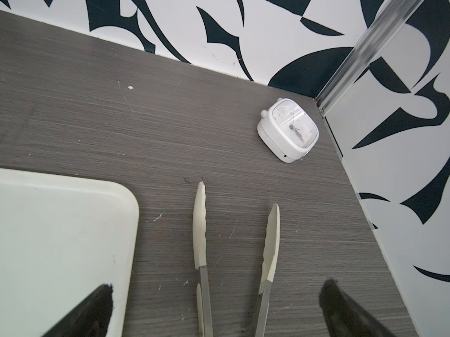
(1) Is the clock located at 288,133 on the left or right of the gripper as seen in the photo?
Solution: My answer: right.
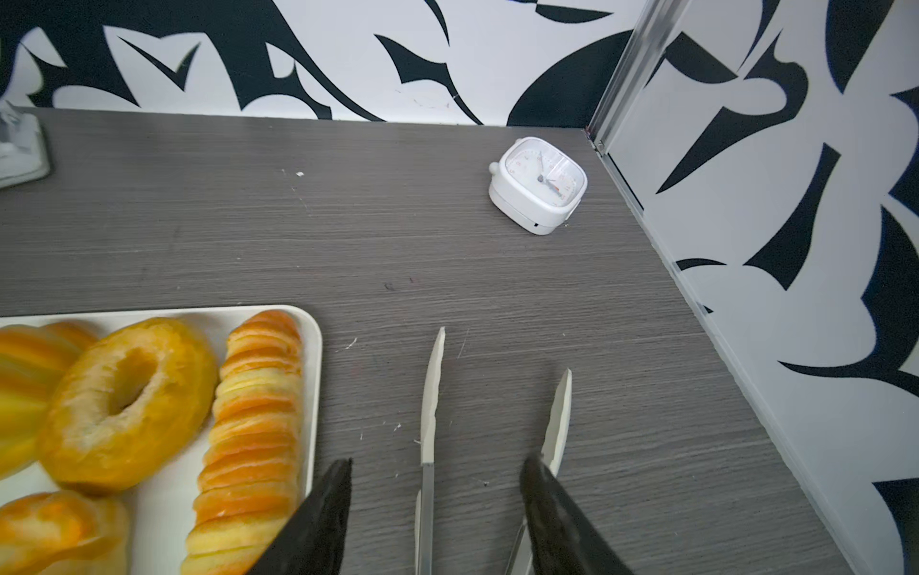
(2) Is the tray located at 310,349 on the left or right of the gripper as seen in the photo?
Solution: My answer: left.
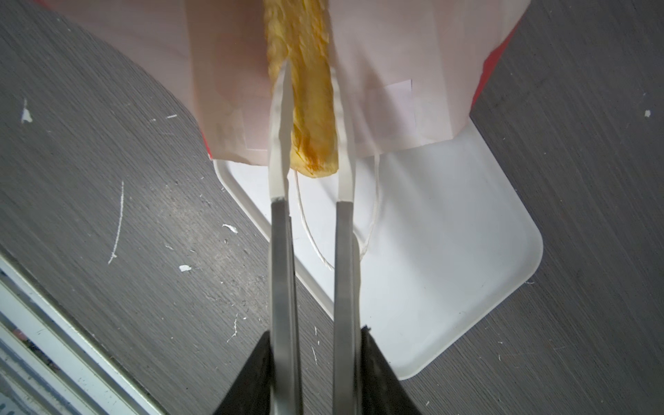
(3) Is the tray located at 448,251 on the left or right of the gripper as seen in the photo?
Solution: My answer: right.
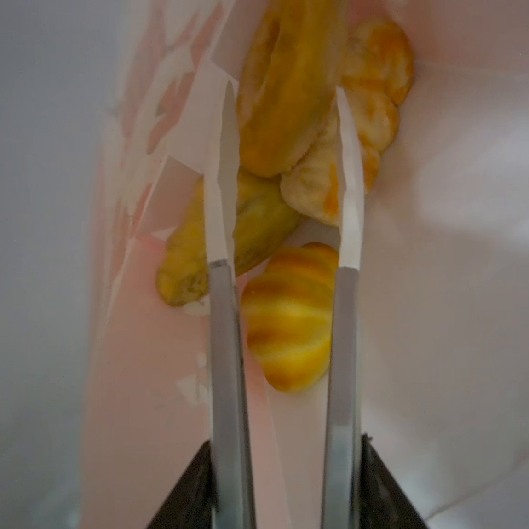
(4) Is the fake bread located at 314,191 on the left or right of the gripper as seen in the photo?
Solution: My answer: right.
